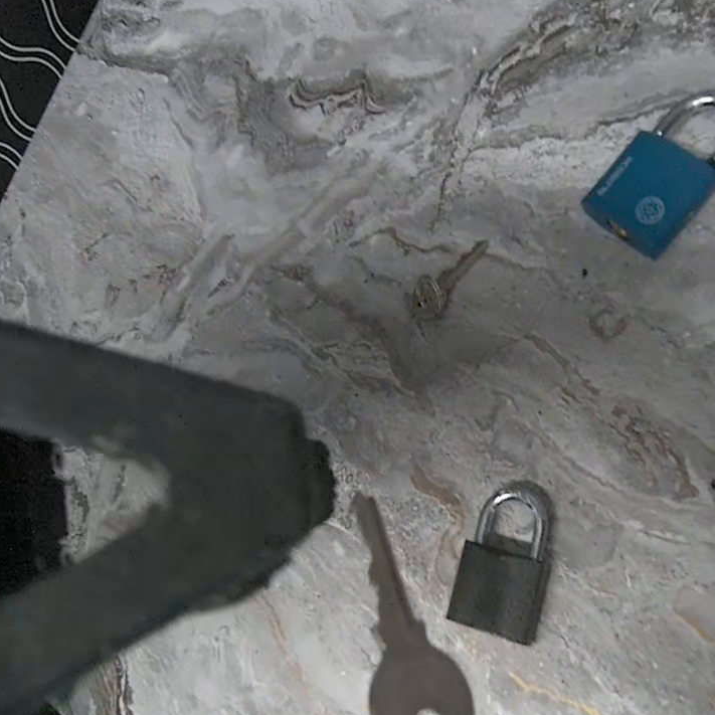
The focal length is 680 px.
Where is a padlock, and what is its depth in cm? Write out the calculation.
Location: (655, 183)
Edge pixels: (636, 135), (709, 195)
Size in the image = √((709 - 636)² + (195 - 135)²) = 94 px
Real size ≈ 3.7 cm
Distance = focal length × real size / size in the image = 680 × 3.7 / 94 = 26.8 cm
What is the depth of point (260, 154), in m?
0.380
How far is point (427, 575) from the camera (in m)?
0.266
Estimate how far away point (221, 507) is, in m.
0.069
